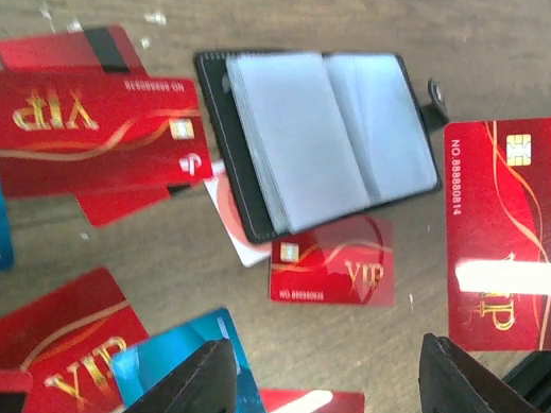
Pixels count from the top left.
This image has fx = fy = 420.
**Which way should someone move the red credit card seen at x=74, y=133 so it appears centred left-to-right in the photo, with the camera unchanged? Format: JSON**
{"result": "right"}

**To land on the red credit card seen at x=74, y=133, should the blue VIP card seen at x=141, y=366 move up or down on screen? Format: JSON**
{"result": "up"}

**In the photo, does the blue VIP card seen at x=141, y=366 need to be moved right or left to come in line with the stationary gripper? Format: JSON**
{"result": "right"}

